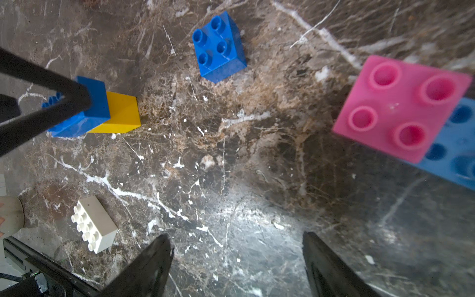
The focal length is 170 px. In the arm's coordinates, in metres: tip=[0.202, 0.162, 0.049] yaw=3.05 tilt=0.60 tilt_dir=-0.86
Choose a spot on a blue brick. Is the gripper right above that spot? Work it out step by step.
Blue brick: pixel (216, 39)
Going straight down, the gripper lands at: (261, 213)
Gap right in the image: about -0.027 m
Gap up in the image: about 0.121 m
Image right, in the arm's axes = (cos(yaw), sin(yaw)) = (cos(3.05), sin(3.05)) = (-0.996, 0.091)
Image up, in the arm's axes = (-sin(yaw), cos(yaw)) = (-0.091, -0.996)
Move = gap right * image right + gap up * image up = -0.027 * (-0.996, 0.091) + 0.121 * (-0.091, -0.996) = (0.016, -0.123) m
New position = tip + move = (0.202, 0.162) + (0.016, -0.123) = (0.218, 0.039) m
Distance to move = sqrt(0.016^2 + (-0.123)^2) = 0.124 m
Lined up (within 0.02 m)? 0.124 >= 0.02, so no
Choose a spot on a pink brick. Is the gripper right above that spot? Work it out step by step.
Pink brick: pixel (403, 99)
Going straight down, the gripper lands at: (261, 213)
Gap right in the image: about 0.069 m
Gap up in the image: about 0.070 m
Image right, in the arm's axes = (cos(yaw), sin(yaw)) = (cos(3.05), sin(3.05)) = (-0.996, 0.091)
Image up, in the arm's axes = (-sin(yaw), cos(yaw)) = (-0.091, -0.996)
Move = gap right * image right + gap up * image up = 0.069 * (-0.996, 0.091) + 0.070 * (-0.091, -0.996) = (-0.075, -0.063) m
New position = tip + move = (0.202, 0.162) + (-0.075, -0.063) = (0.127, 0.099) m
Distance to move = sqrt((-0.075)^2 + (-0.063)^2) = 0.098 m
Lined up (within 0.02 m)? 0.098 >= 0.02, so no
